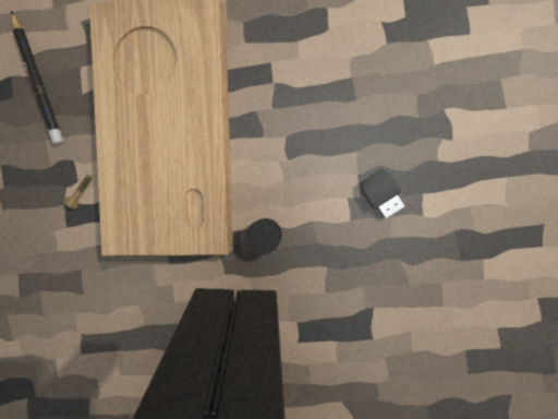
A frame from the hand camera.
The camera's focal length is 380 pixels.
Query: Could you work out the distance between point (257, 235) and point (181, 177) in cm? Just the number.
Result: 6.4
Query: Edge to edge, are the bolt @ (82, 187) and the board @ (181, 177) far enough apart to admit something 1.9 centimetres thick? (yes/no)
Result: no
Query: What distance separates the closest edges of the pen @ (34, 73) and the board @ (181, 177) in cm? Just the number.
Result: 3.4
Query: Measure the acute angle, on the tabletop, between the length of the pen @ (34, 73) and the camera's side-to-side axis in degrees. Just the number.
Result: 71
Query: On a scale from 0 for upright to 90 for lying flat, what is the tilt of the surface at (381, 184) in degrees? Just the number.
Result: 88
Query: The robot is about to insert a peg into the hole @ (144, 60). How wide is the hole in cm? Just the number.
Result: 4.4
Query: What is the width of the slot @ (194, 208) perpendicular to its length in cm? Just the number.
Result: 1.3
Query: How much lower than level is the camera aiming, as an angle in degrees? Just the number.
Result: 83
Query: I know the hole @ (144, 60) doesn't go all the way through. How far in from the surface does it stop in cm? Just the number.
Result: 0.3
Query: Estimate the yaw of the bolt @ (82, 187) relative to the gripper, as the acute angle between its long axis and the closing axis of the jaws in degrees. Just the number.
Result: 54
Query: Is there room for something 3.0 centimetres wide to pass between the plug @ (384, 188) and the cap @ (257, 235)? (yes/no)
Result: yes
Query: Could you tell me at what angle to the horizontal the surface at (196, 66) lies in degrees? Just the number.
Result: 0
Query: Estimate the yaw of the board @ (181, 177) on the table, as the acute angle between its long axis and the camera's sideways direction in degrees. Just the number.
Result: 89
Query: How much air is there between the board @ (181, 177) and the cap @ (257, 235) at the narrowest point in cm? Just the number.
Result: 1.2
